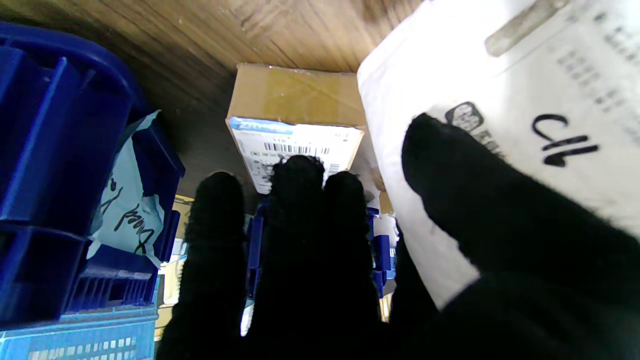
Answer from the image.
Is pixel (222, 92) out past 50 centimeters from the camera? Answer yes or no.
No

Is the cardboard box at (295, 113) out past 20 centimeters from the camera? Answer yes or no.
No

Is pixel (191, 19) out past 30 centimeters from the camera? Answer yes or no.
No

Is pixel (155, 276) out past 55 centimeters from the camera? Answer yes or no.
No

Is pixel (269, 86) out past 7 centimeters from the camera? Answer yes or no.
Yes

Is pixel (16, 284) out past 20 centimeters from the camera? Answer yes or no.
No

